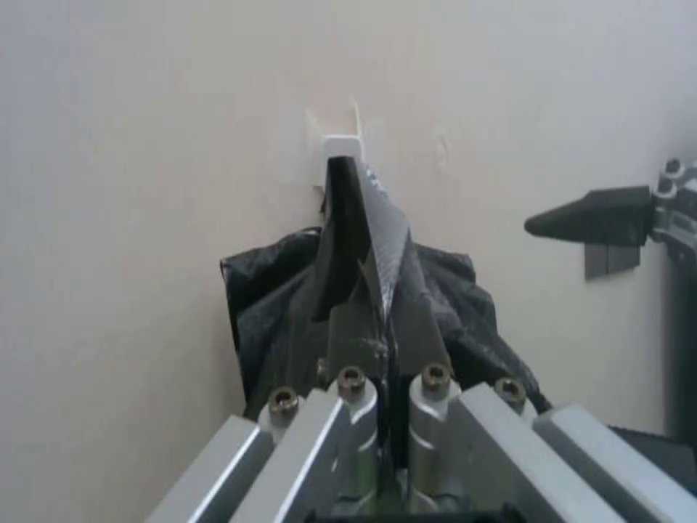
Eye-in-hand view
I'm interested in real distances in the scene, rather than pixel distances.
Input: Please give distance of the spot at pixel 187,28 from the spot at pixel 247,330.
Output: 0.209 metres
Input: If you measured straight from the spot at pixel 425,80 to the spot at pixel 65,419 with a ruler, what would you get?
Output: 0.439 metres
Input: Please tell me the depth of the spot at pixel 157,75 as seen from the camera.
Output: 0.303 metres
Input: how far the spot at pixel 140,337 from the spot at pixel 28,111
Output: 0.156 metres
